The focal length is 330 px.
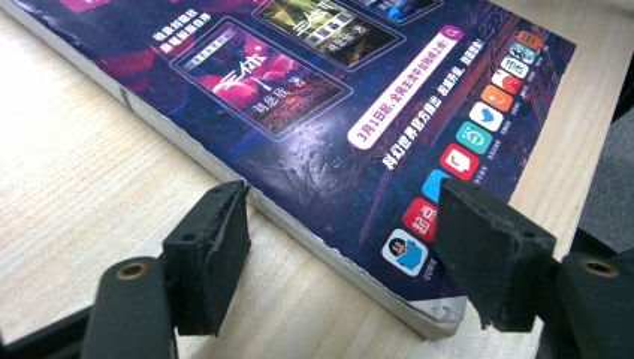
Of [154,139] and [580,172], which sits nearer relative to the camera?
[154,139]

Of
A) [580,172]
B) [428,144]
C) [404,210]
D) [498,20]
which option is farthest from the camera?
[498,20]

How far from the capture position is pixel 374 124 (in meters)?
0.113

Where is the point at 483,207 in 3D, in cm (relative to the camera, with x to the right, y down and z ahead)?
(3.8, 0.6, 7.3)

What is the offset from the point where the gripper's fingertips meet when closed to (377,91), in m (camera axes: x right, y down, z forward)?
(0.014, -0.041, 0.011)

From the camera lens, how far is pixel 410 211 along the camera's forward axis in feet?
0.317

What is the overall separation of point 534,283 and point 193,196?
0.100 meters

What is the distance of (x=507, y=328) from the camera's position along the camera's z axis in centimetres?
6.5

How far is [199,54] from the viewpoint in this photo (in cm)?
13.0

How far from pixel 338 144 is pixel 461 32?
10.3 cm

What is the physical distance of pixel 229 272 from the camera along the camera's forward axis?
7.5cm

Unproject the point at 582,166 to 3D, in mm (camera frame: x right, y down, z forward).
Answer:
(119, -6, 145)

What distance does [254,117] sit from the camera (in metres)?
0.112

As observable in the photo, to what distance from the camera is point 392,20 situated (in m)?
0.155

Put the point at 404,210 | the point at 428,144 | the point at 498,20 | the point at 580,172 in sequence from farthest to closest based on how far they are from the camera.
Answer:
the point at 498,20 > the point at 580,172 > the point at 428,144 > the point at 404,210

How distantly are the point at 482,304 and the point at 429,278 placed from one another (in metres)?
0.018

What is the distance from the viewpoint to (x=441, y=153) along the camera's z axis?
0.369ft

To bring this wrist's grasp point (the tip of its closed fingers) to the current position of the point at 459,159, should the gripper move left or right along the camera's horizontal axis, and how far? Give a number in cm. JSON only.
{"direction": "right", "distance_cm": 4.0}

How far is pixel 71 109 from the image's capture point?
12.3cm

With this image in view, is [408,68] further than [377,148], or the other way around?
[408,68]

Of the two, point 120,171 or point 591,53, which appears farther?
point 591,53

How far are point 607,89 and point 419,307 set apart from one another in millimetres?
176

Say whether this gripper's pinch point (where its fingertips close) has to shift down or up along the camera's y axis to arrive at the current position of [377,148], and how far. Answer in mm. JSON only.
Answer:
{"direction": "up", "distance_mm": 18}

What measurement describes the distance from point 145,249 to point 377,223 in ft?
0.239

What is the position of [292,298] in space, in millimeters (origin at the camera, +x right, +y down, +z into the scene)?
(-8, 37, 101)

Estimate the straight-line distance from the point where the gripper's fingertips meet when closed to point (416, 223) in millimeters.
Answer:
27

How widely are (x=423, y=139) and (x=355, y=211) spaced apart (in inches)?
1.81
